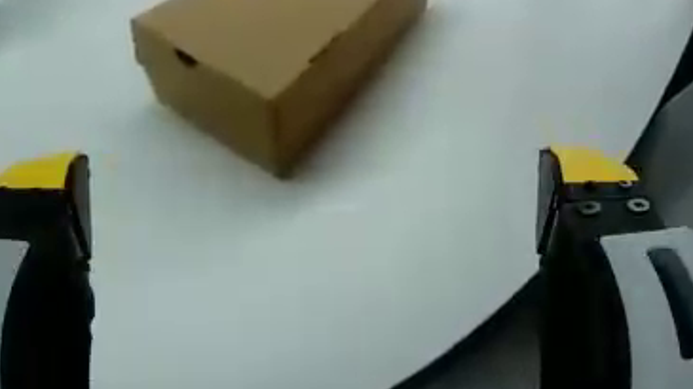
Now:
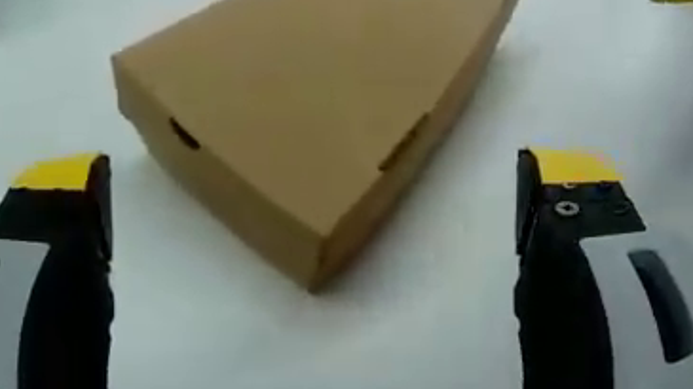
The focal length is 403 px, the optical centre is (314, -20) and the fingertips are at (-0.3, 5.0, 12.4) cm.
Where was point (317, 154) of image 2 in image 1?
[269, 56]
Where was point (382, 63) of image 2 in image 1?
[315, 5]
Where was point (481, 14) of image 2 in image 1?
out of view
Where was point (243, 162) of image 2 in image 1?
[222, 65]
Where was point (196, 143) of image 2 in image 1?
[194, 61]
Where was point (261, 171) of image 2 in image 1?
[233, 69]
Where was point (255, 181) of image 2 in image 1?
[229, 74]
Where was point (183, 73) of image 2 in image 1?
[181, 22]
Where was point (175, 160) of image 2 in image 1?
[176, 92]
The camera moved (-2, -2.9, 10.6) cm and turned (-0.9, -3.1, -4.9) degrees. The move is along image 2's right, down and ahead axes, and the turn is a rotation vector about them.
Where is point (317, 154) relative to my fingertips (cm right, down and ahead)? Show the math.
Same point in image 1: (269, 56)
Lens distortion: too large to triangulate
Estimated depth ≈ 15.8 cm
Right of the camera ≈ 0.1 cm
Down from the camera ≈ 7.3 cm
Offset = (right, down, depth) − fingertips = (0.1, 7.3, 15.8) − (-0.3, 5.0, 12.4) = (0.4, 2.3, 3.4) cm
Between the fingers? no
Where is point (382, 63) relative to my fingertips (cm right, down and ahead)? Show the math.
Same point in image 1: (315, 5)
Lens distortion: small
Corrected for the turn = (315, 5) rotated by (0.9, 3.1, 4.9) degrees = (335, 0)
Shift in y = 0 − 63 = -63 px
Pixels from centre = 0 − (-20) = 20 px
Depth = (focal length × move down − pixels from centre × move ahead) / shift = (403 × (-2.9) − 20 × 10.6) / (-63) = (-1168.7 − 212) / (-63) = -1380.7 / (-63) = 21.9 cm
Right of the camera ≈ 3.8 cm
Down from the camera ≈ 4.7 cm
Offset = (right, down, depth) − fingertips = (3.8, 4.7, 21.9) − (-0.3, 5.0, 12.4) = (4.1, -0.3, 9.5) cm
Between the fingers? no
